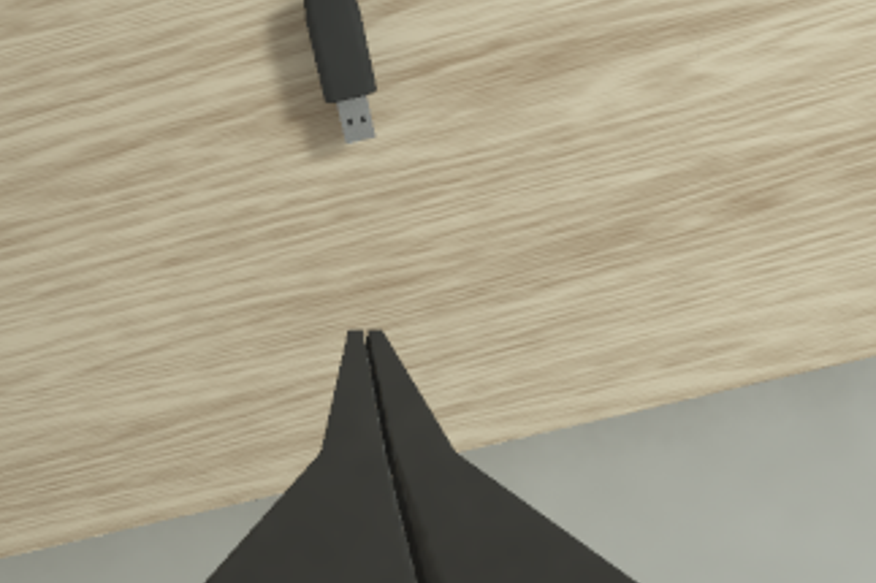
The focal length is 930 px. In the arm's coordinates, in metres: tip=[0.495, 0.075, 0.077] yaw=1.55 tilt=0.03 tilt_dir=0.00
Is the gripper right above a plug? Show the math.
Plug: pixel (343, 58)
Spot straight below the gripper: (335, 163)
Error right in the image: about 0.001 m
Error up in the image: about 0.031 m
Image right, in the arm's axes = (cos(yaw), sin(yaw)) = (cos(1.55), sin(1.55)) = (0.021, 1.000)
Image up, in the arm's axes = (-sin(yaw), cos(yaw)) = (-1.000, 0.021)
Move = error right * image right + error up * image up = 0.001 * (0.021, 1.000) + 0.031 * (-1.000, 0.021) = (-0.031, 0.002) m
Target = tip + move = (0.495, 0.075) + (-0.031, 0.002) = (0.464, 0.077) m
Length of the move = sqrt((-0.031)^2 + 0.002^2) = 0.031 m
Lined up (within 0.02 m)? 0.031 >= 0.02, so no
